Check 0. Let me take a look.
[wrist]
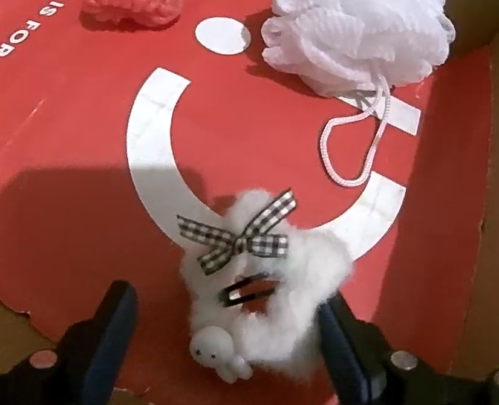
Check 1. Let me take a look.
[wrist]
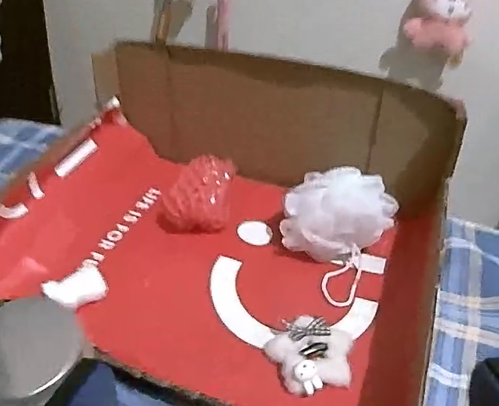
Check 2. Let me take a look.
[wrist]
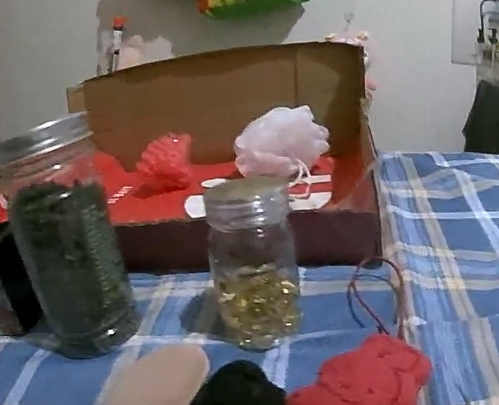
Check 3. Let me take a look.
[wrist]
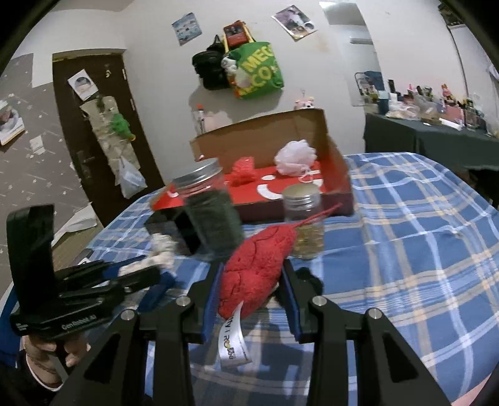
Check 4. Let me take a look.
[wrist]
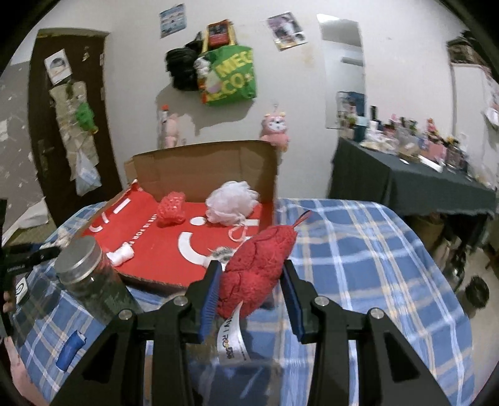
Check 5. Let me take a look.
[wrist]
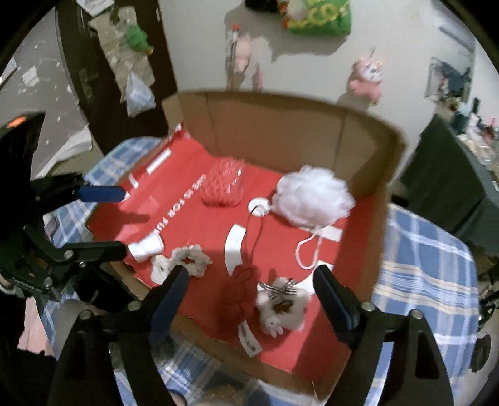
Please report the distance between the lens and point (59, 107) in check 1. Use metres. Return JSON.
{"value_m": 1.79}
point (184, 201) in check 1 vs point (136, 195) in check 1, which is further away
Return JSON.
{"value": "point (136, 195) in check 1"}
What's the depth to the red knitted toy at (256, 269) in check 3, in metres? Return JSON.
{"value_m": 0.10}
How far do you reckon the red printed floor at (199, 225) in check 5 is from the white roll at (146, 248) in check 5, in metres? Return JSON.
{"value_m": 0.08}
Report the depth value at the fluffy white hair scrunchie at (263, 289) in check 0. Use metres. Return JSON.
{"value_m": 0.11}
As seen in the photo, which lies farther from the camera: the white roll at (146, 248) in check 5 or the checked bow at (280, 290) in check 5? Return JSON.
{"value": "white roll"}
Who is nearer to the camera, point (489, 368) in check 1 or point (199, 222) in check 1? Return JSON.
{"value": "point (489, 368) in check 1"}
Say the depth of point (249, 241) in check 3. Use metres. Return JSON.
{"value_m": 0.12}
